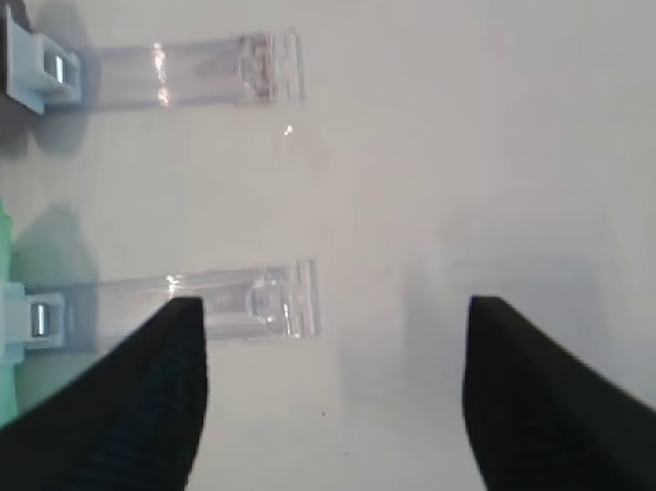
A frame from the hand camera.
Comparing how far the spot at pixel (75,227) and the spot at pixel (36,476) are from the camera, the nearer is the spot at pixel (36,476).
Straight-line distance, the spot at pixel (36,476) to the spot at pixel (367,428): 283 mm.
From the lens, the spot at pixel (312,52) is about 359 mm away.
The distance from the camera to the spot at pixel (456,362) is 340 mm.
